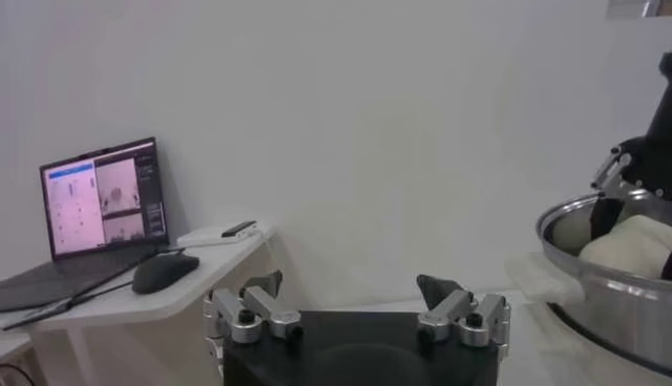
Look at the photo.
Q1. Estimate the camera's range to point <259, 46>.
A1. about 73.4 cm

Q2. Estimate the camera's range to the laptop at <101, 198>.
A2. about 86.6 cm

Q3. Estimate the camera's range to point <441, 217>.
A3. about 69.6 cm

